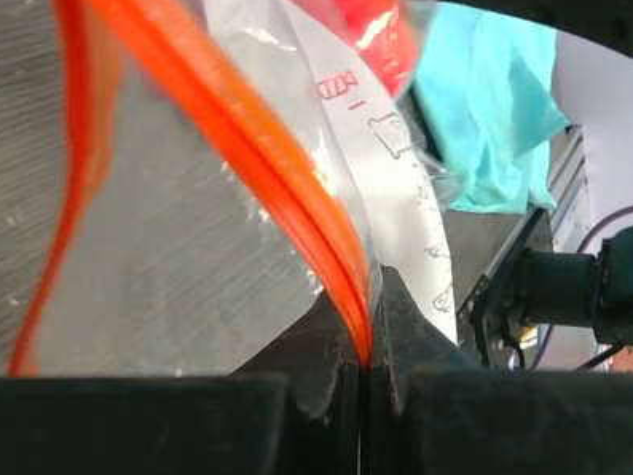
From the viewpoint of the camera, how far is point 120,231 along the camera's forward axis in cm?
21.4

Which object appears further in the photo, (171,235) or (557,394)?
(171,235)

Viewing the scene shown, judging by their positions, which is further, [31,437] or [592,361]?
[592,361]

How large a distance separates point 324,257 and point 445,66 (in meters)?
0.324

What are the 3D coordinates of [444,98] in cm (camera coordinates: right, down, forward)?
(8.1, -8.8, 38.7)

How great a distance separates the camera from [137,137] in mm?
213

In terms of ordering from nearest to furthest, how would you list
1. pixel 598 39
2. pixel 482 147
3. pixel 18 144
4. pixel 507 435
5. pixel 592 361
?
pixel 507 435 → pixel 18 144 → pixel 598 39 → pixel 482 147 → pixel 592 361

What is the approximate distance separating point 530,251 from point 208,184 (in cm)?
37.4

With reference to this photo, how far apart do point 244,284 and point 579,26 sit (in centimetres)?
16.3

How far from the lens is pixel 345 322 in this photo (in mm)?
103

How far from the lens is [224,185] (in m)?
0.250

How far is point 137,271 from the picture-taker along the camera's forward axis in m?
0.220

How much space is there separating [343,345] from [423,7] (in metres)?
0.166

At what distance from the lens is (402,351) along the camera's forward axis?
0.091 meters

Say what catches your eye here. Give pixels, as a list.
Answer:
- zip strip (190, 82)

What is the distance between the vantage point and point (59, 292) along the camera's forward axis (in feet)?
0.648

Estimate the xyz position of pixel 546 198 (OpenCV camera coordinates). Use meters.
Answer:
(0.220, -0.037, 0.580)

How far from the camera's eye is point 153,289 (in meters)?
0.225
